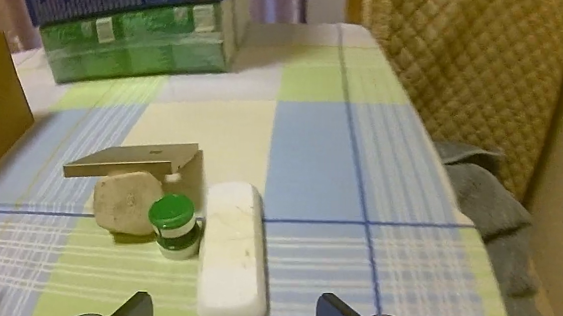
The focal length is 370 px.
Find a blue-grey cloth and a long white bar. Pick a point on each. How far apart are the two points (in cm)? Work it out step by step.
Blue-grey cloth: at (503, 224), depth ≈ 48.1 cm
Long white bar: at (234, 252), depth ≈ 22.6 cm
Gap across the image ≈ 43.0 cm
Depth gap = 48.1 - 22.6 = 25.5 cm
Distance = √(gap across the image² + depth gap²) = √(43.0² + 25.5²) = 50.0 cm
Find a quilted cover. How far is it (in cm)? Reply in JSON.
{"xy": [468, 41], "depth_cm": 47.4}
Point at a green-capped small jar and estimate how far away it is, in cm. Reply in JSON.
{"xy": [174, 227], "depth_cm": 22.7}
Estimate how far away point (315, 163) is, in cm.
30.3
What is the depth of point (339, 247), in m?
0.240
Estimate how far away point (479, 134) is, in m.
0.568
